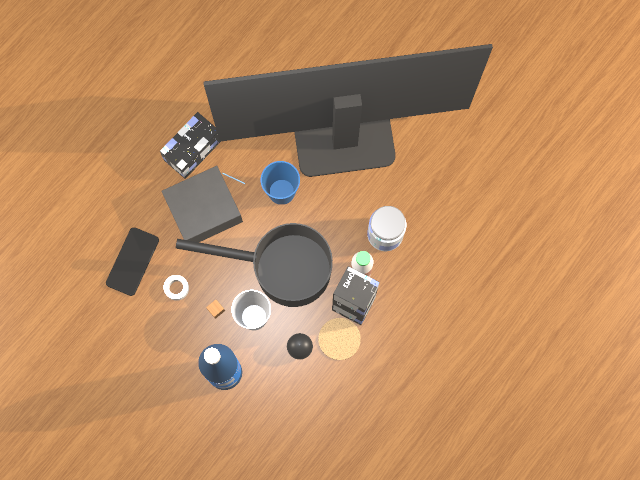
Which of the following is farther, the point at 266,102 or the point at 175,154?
the point at 175,154

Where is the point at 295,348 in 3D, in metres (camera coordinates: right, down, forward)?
(-0.052, 0.232, 2.364)

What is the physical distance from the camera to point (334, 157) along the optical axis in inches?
98.66

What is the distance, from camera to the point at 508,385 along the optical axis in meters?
2.401

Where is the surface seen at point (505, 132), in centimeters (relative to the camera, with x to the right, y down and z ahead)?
(42.4, -24.6, 253.0)

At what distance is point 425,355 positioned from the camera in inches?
95.09

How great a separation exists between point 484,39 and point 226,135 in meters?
0.660

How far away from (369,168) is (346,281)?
363mm

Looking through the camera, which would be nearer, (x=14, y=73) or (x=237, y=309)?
(x=237, y=309)

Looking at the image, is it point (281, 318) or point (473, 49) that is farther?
point (281, 318)

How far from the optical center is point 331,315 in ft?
7.988

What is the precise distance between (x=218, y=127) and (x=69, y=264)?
46.6 centimetres

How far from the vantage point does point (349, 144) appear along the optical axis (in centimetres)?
249.0

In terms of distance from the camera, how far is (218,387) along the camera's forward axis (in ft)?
7.704

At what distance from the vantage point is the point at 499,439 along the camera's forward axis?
2.375 metres

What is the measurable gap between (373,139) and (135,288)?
0.630m

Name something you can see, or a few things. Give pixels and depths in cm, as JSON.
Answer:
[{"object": "coaster", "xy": [339, 338], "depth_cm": 241.9}, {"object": "cup", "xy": [280, 182], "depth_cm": 249.9}]

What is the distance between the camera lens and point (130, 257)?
2.455m
